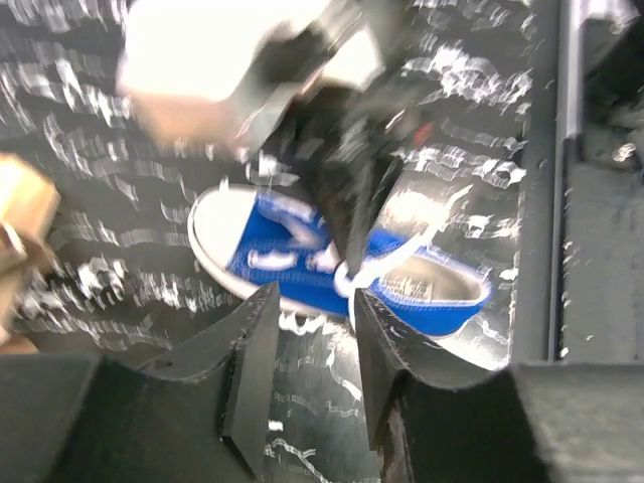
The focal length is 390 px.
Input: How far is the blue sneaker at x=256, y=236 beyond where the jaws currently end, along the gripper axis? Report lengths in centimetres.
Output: 13.5cm
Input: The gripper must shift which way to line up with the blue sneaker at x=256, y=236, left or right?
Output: left
